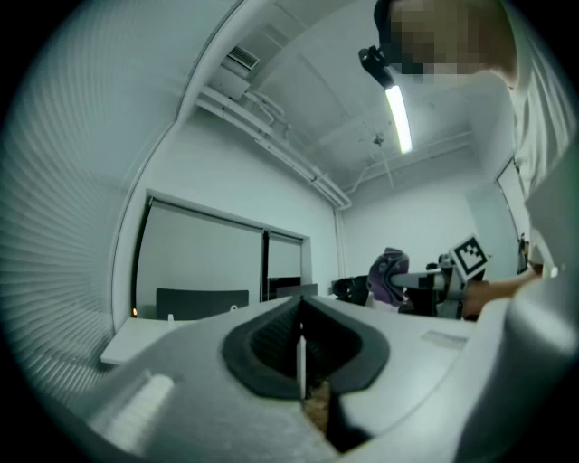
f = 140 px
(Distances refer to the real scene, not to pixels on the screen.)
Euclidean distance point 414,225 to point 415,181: 1.065 meters
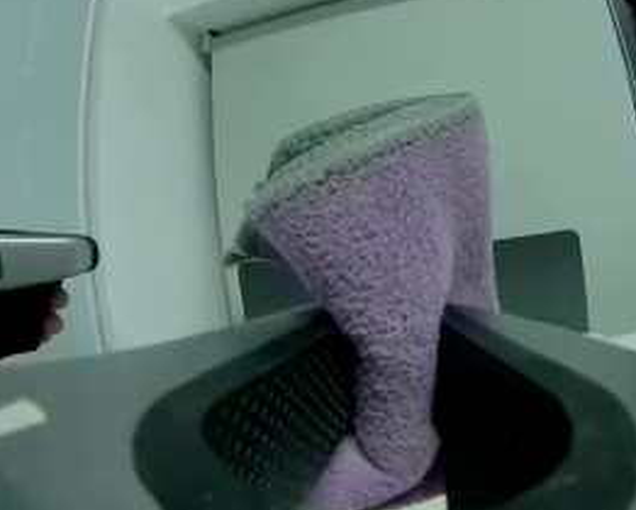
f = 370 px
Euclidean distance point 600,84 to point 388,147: 1.021 meters
